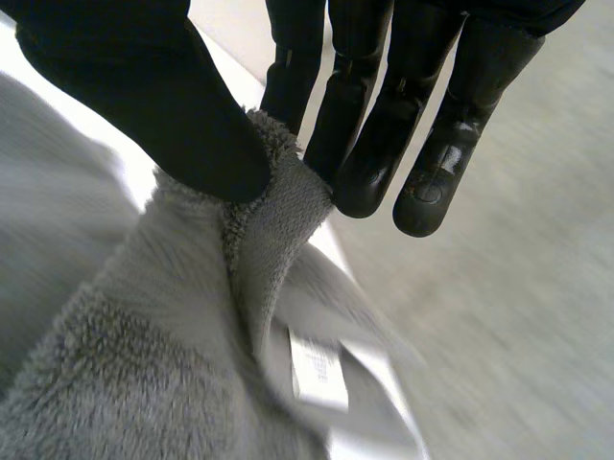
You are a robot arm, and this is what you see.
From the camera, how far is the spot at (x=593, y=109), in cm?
It's 54.1 centimeters away.
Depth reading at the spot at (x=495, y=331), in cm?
The spot at (x=495, y=331) sits about 54.3 centimeters away.
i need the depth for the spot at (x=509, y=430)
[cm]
Its depth is about 50.6 centimeters.
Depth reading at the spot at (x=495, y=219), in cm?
The depth is 57.7 centimeters.
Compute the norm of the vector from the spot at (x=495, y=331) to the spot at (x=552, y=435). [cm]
Estimated: 13.9 centimeters.
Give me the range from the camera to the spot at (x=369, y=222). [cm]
68.6 centimeters.
